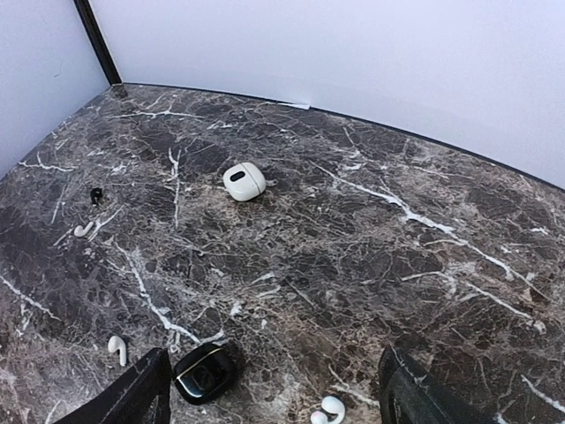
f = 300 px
Is the white charging case at column 244, row 180 beyond where the jaws end up after a 560 millimetres advance along their pointing direction? True or false?
False.
Do you need to move left to be aligned with the white stemmed earbud at column 116, row 344? True or false?
True.
How far ahead along the tool axis is the white stemmed earbud at column 116, row 344 from the TCP? No need to be exact. Say it as you would aloud.
One hundred seven millimetres.
Which side of the fingers is the white charging case at column 244, row 180 on, and how far over? No need to be exact. Say it as you would aloud.
Thirty-six millimetres to the left.
